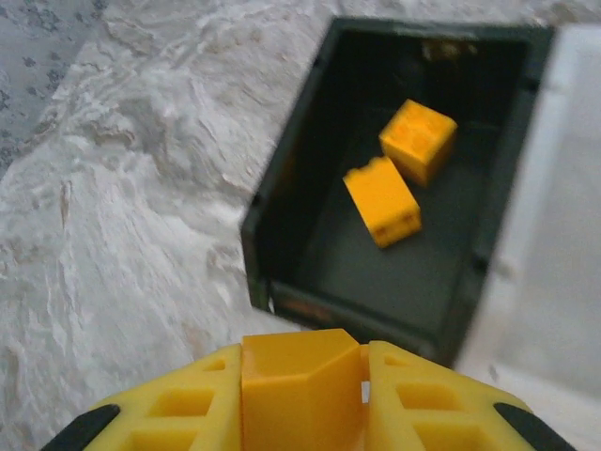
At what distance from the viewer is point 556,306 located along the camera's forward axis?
20.3 cm

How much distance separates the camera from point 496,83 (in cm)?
20.6

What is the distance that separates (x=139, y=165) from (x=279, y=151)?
0.20 metres

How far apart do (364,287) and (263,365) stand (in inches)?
6.74

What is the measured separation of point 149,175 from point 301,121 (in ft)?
0.63

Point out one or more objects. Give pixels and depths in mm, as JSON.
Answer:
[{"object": "orange-yellow lego", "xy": [297, 399], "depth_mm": 68}]

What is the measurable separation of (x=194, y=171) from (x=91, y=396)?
198mm

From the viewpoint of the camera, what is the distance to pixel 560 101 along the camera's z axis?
162 millimetres

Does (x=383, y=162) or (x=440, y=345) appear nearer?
(x=440, y=345)

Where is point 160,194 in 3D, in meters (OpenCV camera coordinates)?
(-0.126, -0.027, 0.325)

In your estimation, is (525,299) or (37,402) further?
(37,402)

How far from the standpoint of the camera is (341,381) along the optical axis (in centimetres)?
7.6

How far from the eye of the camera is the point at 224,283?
0.28 m

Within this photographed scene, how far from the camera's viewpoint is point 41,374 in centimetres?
30.6

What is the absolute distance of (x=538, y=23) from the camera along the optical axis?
0.26 meters

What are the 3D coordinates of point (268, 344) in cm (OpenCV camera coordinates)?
(-0.8, 2.9, 8.8)

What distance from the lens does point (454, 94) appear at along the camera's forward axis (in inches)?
9.04

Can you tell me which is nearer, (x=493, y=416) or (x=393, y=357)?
(x=493, y=416)
